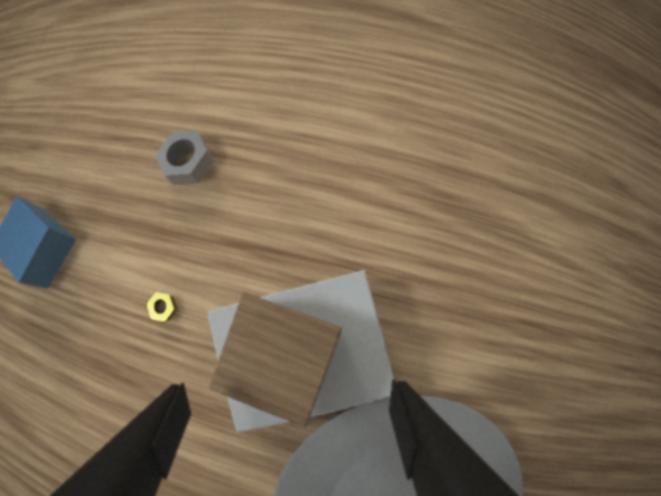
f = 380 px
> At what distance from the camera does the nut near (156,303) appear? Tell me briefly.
21.8 cm or so.
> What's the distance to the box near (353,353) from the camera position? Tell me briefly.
It's 17.9 cm away.
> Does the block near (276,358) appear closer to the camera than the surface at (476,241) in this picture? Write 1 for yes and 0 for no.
1
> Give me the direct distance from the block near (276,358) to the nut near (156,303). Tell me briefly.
Roughly 12.0 cm in a straight line.
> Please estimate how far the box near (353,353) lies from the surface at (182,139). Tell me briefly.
approx 17.3 cm
